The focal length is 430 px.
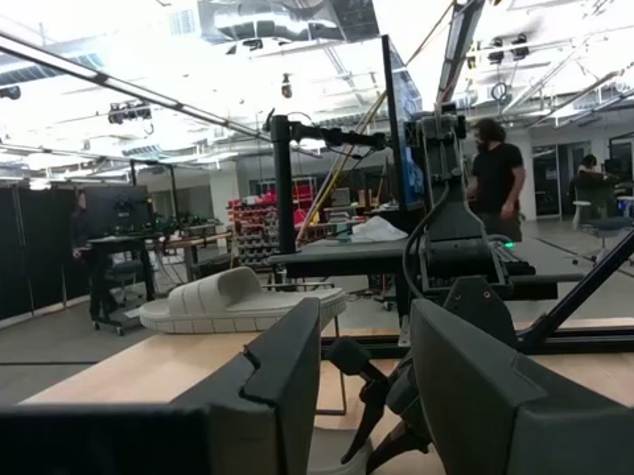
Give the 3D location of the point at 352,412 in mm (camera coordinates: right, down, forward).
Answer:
(42, 208, 505)

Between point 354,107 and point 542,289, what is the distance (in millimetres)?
4192

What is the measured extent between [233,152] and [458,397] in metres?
5.177

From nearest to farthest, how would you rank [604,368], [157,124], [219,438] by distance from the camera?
[219,438] → [604,368] → [157,124]

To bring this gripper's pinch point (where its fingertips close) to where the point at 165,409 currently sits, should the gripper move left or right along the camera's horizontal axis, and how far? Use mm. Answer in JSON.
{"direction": "left", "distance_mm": 25}

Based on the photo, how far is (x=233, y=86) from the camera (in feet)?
15.778

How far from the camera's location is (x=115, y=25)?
3479 mm

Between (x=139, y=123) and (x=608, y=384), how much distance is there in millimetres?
5268

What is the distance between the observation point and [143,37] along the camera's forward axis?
3480 millimetres

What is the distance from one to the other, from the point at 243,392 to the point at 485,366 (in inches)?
1.52

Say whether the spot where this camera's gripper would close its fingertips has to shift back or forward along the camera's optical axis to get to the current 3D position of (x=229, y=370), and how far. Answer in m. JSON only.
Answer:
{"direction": "back", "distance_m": 0.040}

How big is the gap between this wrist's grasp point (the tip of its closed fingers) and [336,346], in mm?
339

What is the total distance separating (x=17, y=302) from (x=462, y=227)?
4.800 m

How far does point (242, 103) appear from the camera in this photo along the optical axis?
4.866 m

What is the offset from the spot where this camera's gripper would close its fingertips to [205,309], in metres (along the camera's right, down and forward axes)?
(-0.220, 0.114, 0.688)

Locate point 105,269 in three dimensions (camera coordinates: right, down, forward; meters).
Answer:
(-1.893, 0.291, 3.847)

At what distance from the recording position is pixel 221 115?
4.899m

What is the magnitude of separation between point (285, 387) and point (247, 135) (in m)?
5.103

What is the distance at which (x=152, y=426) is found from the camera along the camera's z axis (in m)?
0.036

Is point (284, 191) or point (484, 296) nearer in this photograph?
point (484, 296)

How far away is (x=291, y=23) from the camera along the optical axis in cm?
341.8

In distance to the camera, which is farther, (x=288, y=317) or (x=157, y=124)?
(x=157, y=124)

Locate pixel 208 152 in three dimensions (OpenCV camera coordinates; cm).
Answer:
(-127.6, -99.7, 505.5)

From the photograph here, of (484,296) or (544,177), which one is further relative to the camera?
(544,177)

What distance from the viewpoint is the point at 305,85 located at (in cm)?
471.8

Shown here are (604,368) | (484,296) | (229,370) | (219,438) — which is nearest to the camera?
(219,438)

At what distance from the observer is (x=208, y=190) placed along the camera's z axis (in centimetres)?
515.6
